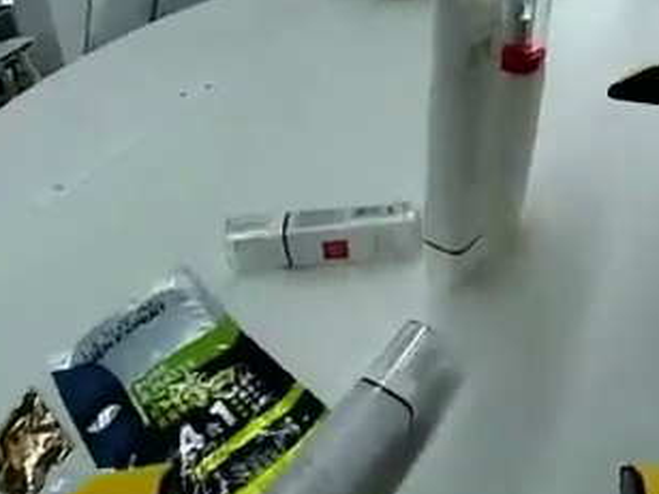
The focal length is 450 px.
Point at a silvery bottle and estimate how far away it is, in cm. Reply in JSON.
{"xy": [349, 445], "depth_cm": 17.4}
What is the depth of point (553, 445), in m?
0.20
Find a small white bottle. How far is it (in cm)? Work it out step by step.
Position in the image: (322, 236)
Edges: (319, 208), (324, 263)
Apparent span = √((324 - 319)² + (263 - 208)²) = 55 px
Actual span ≈ 3.4 cm
Distance = focal length · actual span / apparent span = 450 · 3.4 / 55 = 27.8 cm
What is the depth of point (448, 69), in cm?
16.9
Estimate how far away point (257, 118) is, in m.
0.44
